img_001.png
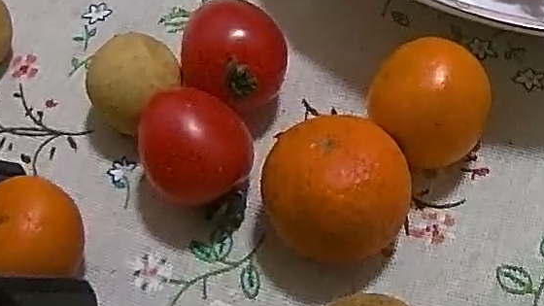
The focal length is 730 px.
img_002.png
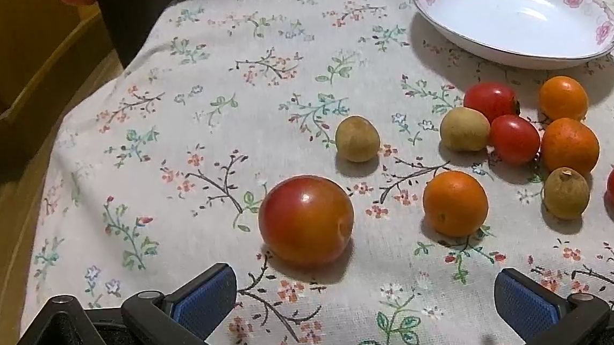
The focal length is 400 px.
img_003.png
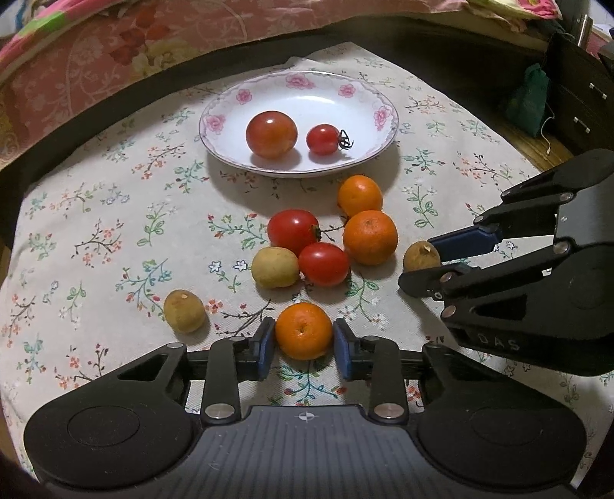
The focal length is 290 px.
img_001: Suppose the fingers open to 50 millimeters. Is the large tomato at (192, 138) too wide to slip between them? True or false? false
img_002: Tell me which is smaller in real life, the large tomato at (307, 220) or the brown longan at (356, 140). the brown longan
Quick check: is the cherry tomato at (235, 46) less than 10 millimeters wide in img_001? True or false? false
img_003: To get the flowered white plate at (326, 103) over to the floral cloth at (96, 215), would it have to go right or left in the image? left
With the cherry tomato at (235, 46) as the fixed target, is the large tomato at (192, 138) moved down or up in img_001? up
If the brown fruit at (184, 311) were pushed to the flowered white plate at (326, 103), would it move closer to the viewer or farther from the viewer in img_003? farther
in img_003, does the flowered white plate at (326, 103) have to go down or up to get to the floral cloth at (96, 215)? down
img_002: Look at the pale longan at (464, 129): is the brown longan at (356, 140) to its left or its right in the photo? left
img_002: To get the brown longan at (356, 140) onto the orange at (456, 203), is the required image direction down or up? down
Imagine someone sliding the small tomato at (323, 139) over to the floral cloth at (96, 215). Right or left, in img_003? left
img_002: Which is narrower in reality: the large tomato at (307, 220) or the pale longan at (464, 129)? the pale longan
